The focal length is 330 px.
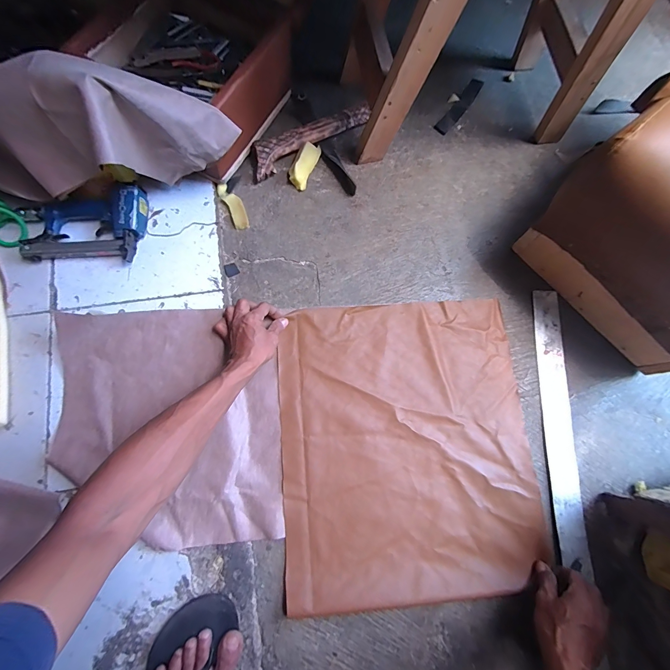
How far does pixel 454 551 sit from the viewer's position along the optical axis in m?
0.51

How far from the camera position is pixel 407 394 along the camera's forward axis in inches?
22.50

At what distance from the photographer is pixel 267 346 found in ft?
1.70

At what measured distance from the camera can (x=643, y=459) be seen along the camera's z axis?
56.5 cm

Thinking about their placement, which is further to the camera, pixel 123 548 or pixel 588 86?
pixel 588 86

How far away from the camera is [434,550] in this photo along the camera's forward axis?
51.3 cm

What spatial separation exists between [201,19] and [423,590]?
1.08m

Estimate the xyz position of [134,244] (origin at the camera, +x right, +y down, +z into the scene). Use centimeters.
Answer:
(-36.0, -16.3, 58.4)

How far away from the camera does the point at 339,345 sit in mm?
588

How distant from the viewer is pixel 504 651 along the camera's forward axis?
19.12 inches

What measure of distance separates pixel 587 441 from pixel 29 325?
0.98m

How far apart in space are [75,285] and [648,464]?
1.05 meters

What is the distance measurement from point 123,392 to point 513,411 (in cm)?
66.6

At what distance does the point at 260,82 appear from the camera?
1.928ft

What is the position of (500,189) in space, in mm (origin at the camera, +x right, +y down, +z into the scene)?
(346, -304, 679)

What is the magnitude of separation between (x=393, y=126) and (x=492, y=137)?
263 millimetres

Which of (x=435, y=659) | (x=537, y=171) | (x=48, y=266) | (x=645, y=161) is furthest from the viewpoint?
(x=537, y=171)

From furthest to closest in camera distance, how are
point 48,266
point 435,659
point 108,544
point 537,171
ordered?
point 537,171
point 48,266
point 435,659
point 108,544

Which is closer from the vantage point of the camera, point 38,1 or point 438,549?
point 438,549

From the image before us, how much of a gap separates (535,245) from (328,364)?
0.44 metres

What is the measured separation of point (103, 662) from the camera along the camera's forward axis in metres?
0.45

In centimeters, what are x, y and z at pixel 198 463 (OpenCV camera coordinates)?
(-21.8, 20.5, 51.8)

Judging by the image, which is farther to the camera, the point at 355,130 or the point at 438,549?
the point at 355,130
